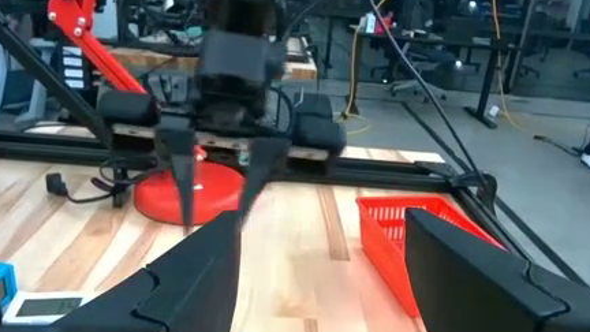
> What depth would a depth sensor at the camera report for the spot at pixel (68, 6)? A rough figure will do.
53 cm from the camera.
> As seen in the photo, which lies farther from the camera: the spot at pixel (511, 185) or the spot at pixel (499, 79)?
The more distant is the spot at pixel (499, 79).
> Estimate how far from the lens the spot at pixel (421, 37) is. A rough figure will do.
The spot at pixel (421, 37) sits about 417 cm away.
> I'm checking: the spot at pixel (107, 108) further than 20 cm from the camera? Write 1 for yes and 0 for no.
1
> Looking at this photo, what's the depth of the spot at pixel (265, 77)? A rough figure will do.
It's roughly 31 cm from the lens.
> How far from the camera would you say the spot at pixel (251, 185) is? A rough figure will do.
I'd say 32 cm.
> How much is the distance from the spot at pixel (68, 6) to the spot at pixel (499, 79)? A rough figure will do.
It's about 480 cm.
